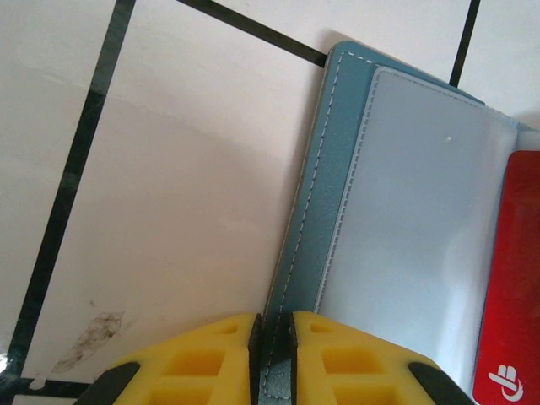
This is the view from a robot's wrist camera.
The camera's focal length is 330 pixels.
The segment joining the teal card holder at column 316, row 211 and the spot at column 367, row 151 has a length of 2.4 centimeters.
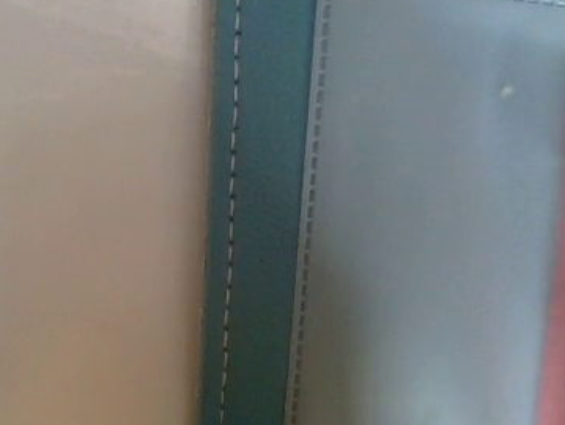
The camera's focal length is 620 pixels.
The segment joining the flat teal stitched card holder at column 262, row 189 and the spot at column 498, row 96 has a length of 3.7 centimeters.
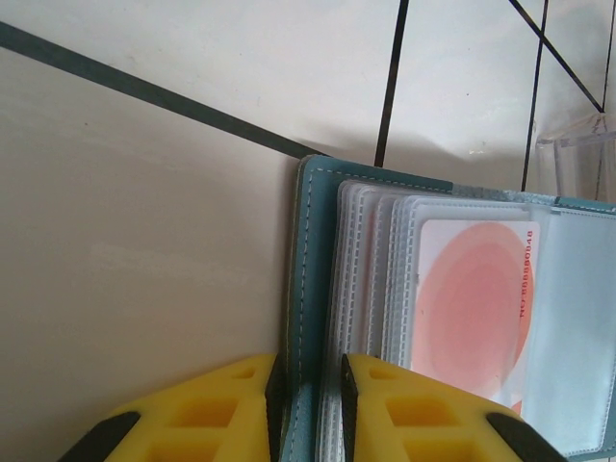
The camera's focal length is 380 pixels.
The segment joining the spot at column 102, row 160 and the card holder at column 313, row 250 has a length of 5.0 centimeters.
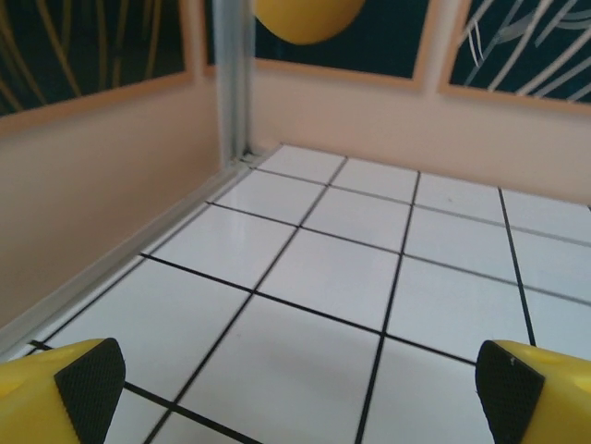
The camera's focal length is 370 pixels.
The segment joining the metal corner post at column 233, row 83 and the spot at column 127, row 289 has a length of 33.4 centimeters.
